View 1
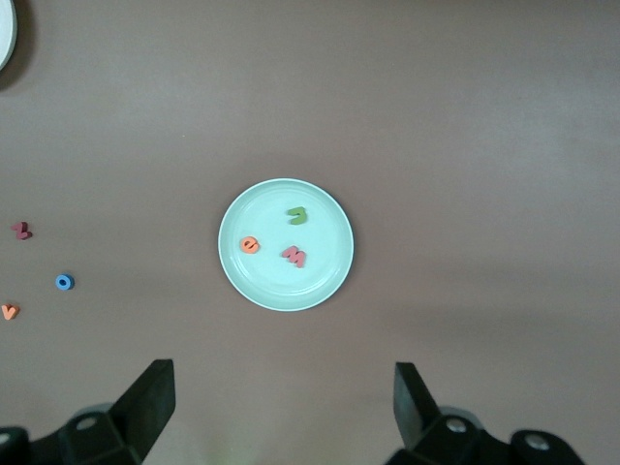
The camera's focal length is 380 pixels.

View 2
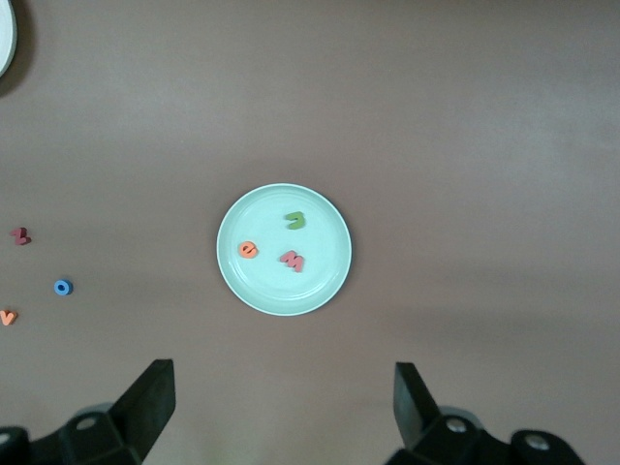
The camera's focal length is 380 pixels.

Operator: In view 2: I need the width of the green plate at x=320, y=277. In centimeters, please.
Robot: 20.0 centimeters
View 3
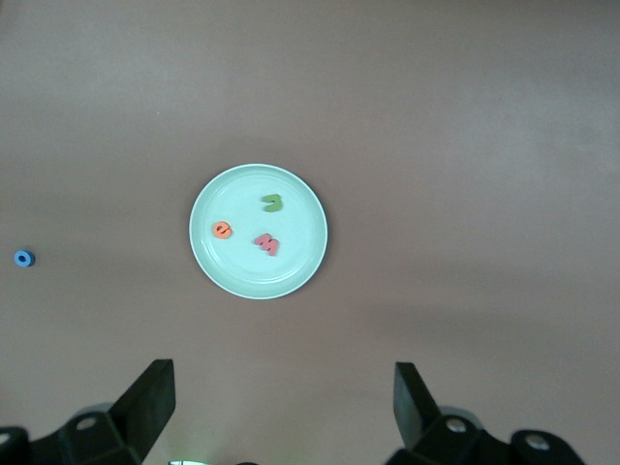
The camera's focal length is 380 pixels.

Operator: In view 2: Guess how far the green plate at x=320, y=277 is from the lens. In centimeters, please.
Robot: Depth: 57.3 centimeters.
